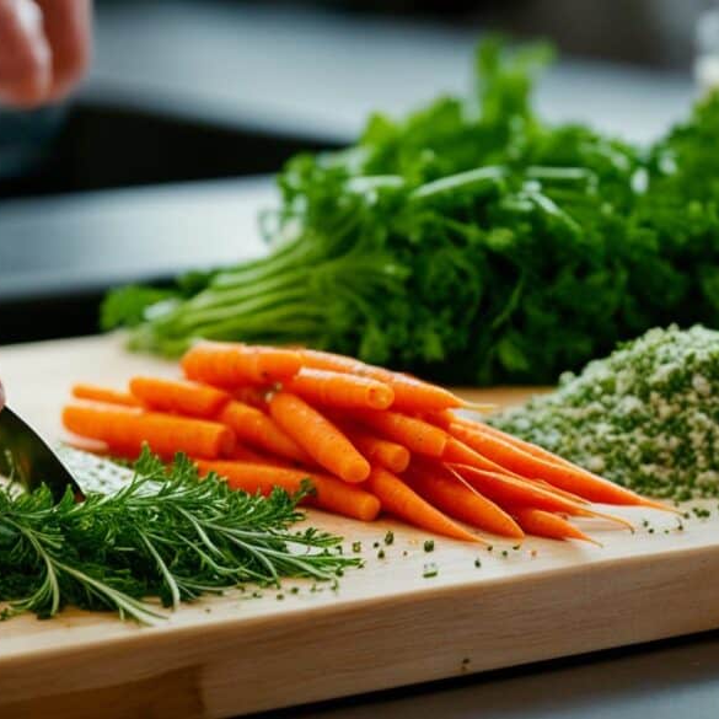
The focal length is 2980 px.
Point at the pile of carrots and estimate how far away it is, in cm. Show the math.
Location: (344, 444)
Edge pixels: (78, 388), (656, 504)
Apparent span = √((656 − 78)² + (504 − 388)²) = 590 px
Physical span ≈ 19.4 cm
Depth = focal length × physical span / apparent span = 2980 × 19.4 / 590 = 98.0 cm
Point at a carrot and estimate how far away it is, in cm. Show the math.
Location: (545, 467)
Edge pixels: (449, 429), (665, 508)
Apparent span = √((665 − 449)² + (508 − 429)²) = 230 px
Physical span ≈ 7.4 cm
Depth = focal length × physical span / apparent span = 2980 × 7.4 / 230 = 95.9 cm
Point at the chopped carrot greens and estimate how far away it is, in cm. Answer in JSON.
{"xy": [33, 545], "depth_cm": 87.7}
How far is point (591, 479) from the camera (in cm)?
95.2
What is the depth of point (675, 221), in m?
1.139
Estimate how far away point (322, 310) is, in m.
1.172
